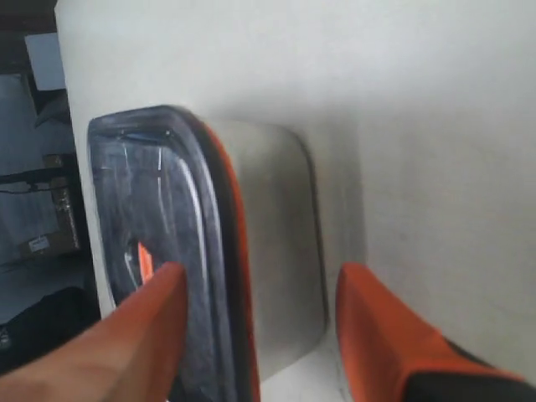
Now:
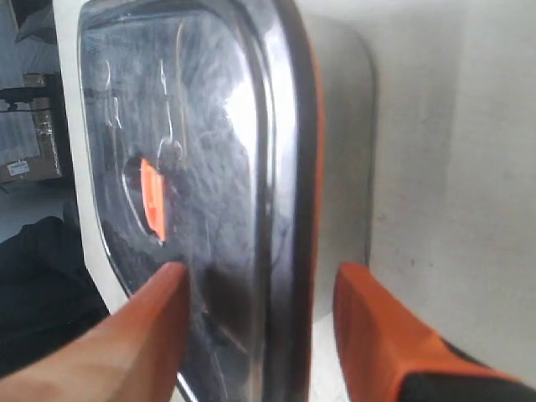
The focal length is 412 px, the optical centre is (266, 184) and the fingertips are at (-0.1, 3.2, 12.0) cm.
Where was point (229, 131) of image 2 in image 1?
[186, 224]
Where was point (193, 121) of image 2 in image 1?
[165, 216]
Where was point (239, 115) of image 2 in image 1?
[190, 214]
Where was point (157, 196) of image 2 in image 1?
[149, 270]
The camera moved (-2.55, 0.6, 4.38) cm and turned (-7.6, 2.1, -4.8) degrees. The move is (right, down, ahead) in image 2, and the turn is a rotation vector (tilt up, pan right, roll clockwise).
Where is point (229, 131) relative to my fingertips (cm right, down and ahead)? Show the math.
Match in image 1: (186, 224)
Lens distortion: small
Corrected for the turn = (186, 224) rotated by (7.6, -2.1, 4.8) degrees = (170, 162)
Parallax in x = 170 - 229 = -59 px
Pixels from centre = 170 - 266 = -96 px
Depth = (focal length × move right - pixels from centre × move ahead) / parallax = (412 × (-2.55) - (-96) × 4.38) / (-59) = (-1050.6 - (-420.48)) / (-59) = -630.12 / (-59) = 10.7 cm
Right of the camera = (x - centre x) × depth / focal length = (229 - 266) × 10.7 / 412 = -1.0 cm
Down from the camera = (y - centre y) × depth / focal length = (131 - 184) × 10.7 / 412 = -1.4 cm
Offset = (right, down, depth) - fingertips = (-1.0, -1.4, 10.7) - (-0.1, 3.2, 12.0) = (-0.9, -4.6, -1.3) cm
Between the fingers? no
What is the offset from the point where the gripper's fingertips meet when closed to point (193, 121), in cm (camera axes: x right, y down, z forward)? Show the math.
Match in image 1: (165, 216)
Lens distortion: small
Corrected for the turn = (165, 216) rotated by (7.6, -2.1, 4.8) degrees = (149, 152)
Parallax in x = 149 - 193 = -44 px
Pixels from centre = 149 - 266 = -117 px
Depth = (focal length × move right - pixels from centre × move ahead) / parallax = (412 × (-2.55) - (-117) × 4.38) / (-44) = (-1050.6 - (-512.46)) / (-44) = -538.14 / (-44) = 12.2 cm
Right of the camera = (x - centre x) × depth / focal length = (193 - 266) × 12.2 / 412 = -2.2 cm
Down from the camera = (y - centre y) × depth / focal length = (121 - 184) × 12.2 / 412 = -1.9 cm
Offset = (right, down, depth) - fingertips = (-2.2, -1.9, 12.2) - (-0.1, 3.2, 12.0) = (-2.1, -5.1, 0.2) cm
Between the fingers? no
